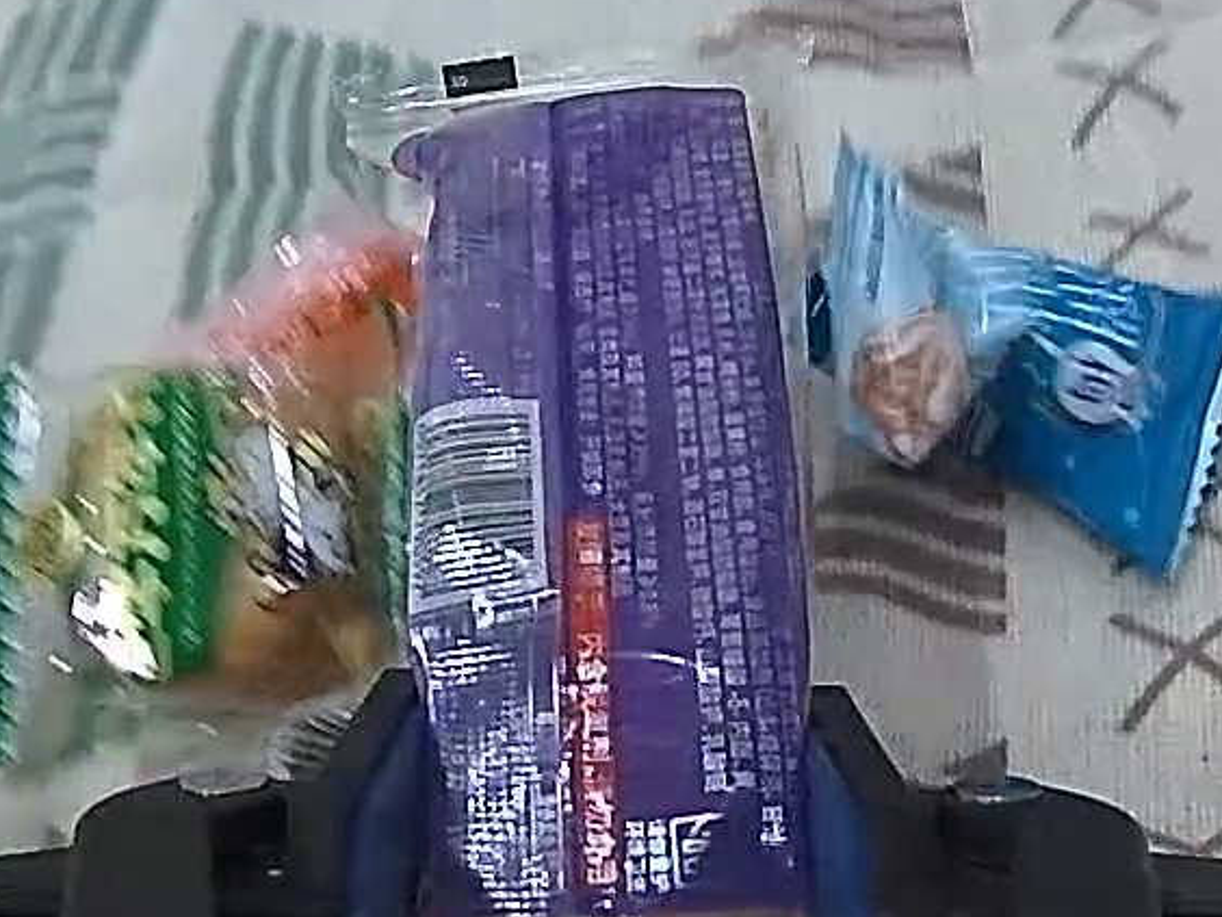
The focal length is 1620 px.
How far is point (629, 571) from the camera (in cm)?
13.5
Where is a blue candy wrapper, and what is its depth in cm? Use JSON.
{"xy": [1095, 376], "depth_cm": 18.5}
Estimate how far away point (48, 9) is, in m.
0.35
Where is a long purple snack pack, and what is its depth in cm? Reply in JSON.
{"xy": [614, 621], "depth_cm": 13.3}
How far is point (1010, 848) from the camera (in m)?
0.09
